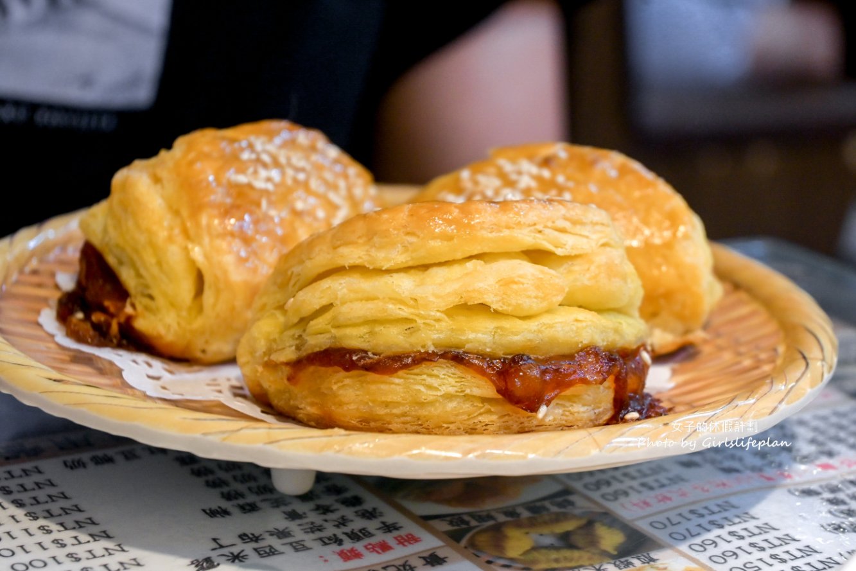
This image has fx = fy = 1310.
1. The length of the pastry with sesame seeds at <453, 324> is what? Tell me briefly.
7.5 cm end to end.
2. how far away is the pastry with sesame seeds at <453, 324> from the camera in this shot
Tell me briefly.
I'd say 24.4 cm.
